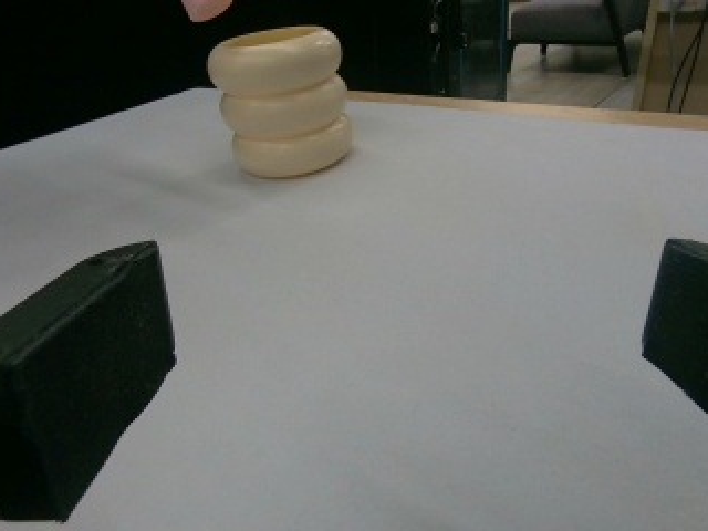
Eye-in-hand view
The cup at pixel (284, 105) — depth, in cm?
The cup at pixel (284, 105) sits about 35.5 centimetres away.

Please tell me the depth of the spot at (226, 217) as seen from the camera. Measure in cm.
34.3 centimetres.

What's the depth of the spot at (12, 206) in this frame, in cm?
It's roughly 42.0 centimetres from the lens.

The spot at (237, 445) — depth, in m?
The camera is 0.179 metres from the spot at (237, 445).

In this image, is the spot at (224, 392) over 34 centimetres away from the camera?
no

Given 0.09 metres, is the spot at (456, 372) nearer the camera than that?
no

